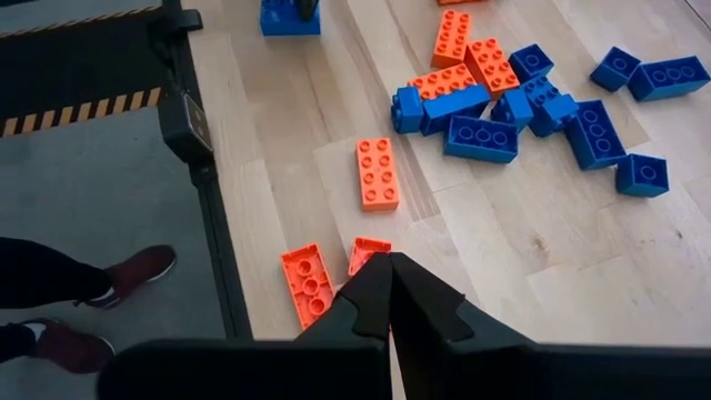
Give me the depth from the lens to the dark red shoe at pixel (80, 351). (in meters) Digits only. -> 0.96
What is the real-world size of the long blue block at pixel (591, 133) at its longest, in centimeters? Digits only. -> 6
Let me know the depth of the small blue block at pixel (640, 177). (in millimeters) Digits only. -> 325
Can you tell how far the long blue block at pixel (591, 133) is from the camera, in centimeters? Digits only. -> 34
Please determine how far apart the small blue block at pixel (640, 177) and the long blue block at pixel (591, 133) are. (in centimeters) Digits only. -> 6
